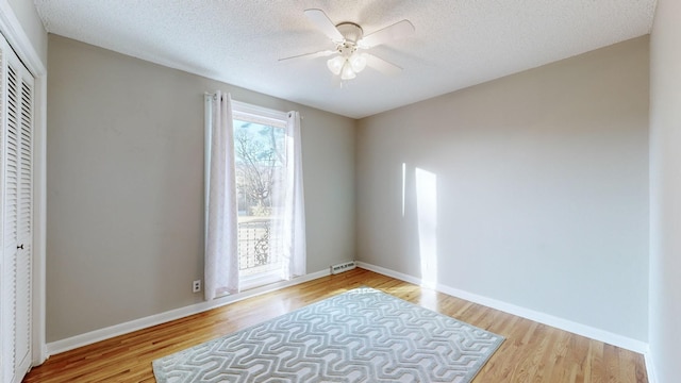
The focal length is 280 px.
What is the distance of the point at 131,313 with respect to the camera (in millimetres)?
2486

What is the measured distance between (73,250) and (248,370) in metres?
1.71

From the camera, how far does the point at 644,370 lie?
194 cm

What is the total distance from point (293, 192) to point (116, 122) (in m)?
1.88

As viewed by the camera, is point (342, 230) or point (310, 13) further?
point (342, 230)

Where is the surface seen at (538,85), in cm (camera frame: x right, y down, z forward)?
(190, -101, 265)

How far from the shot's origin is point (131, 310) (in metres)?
2.49

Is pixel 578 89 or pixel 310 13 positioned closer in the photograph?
pixel 310 13

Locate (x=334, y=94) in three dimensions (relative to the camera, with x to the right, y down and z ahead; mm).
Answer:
(-72, -1197, 3412)

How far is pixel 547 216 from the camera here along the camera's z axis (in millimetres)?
2609

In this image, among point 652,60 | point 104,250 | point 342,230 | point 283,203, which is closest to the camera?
point 652,60

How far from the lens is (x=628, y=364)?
2014mm

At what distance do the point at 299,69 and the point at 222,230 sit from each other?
5.97 ft

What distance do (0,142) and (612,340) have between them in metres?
4.33

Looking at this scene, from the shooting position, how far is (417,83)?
3.07 m

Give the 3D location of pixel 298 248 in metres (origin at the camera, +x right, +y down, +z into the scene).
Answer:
(-0.55, 0.74, 3.61)

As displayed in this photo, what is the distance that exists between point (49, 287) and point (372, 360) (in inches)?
99.4

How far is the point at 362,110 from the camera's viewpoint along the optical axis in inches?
160

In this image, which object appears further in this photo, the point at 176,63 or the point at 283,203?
the point at 283,203

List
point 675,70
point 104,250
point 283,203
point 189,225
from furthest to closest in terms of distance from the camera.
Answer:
1. point 283,203
2. point 189,225
3. point 104,250
4. point 675,70

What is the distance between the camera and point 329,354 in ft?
6.97

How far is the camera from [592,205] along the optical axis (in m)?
2.37

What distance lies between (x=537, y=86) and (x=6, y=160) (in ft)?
13.2
